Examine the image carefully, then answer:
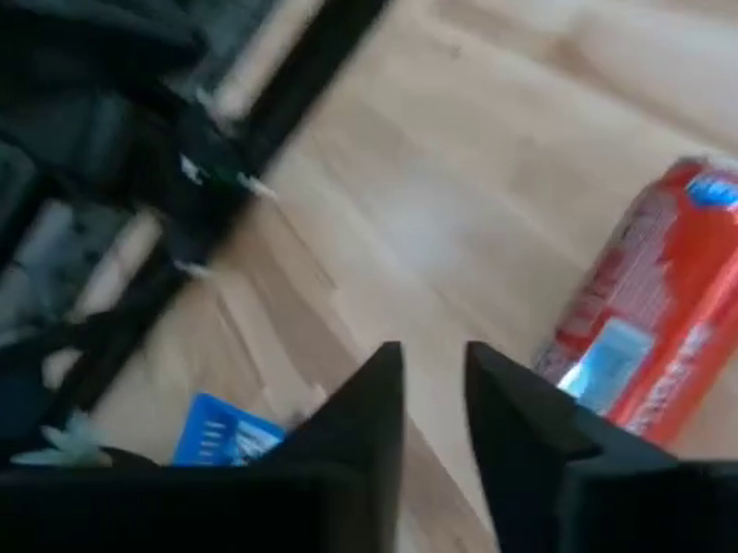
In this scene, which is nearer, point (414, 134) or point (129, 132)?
point (414, 134)

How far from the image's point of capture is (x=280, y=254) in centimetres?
44.5

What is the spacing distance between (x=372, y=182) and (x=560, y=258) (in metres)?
0.173

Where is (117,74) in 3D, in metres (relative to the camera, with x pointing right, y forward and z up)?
(-0.084, 0.170, 0.068)

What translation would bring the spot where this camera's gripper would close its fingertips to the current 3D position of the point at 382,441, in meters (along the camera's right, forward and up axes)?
(-0.014, -0.044, -0.003)

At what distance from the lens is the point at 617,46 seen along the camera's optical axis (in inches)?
11.55

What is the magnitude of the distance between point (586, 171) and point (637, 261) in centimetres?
11.1

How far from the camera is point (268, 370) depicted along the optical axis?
41.0cm

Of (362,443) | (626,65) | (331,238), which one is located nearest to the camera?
(362,443)

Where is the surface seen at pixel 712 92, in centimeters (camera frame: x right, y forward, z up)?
(17.9, 25.0, 9.6)

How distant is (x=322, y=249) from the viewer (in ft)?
1.353

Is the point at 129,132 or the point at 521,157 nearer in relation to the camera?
the point at 521,157

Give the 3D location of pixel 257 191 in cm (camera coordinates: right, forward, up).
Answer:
(-10.8, 49.3, 8.3)

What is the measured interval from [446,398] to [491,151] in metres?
0.165

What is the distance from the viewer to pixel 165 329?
1.752ft

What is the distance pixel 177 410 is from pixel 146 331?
0.392 feet

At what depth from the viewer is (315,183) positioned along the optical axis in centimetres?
44.5

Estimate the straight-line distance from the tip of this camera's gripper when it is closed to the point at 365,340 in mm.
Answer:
247

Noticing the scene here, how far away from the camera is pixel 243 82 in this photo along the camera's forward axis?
594 mm

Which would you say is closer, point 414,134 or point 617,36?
point 617,36

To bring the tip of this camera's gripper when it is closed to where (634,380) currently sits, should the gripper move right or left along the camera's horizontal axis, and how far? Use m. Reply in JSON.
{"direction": "right", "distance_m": 0.083}

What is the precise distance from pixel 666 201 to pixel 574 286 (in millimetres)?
85

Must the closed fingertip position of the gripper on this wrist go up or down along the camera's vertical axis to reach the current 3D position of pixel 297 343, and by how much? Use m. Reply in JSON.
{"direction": "down", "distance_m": 0.034}

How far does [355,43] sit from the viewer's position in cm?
46.6

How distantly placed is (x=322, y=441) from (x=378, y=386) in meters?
0.020

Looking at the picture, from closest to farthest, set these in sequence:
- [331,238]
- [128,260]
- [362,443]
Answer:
1. [362,443]
2. [331,238]
3. [128,260]

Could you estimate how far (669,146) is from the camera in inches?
10.08
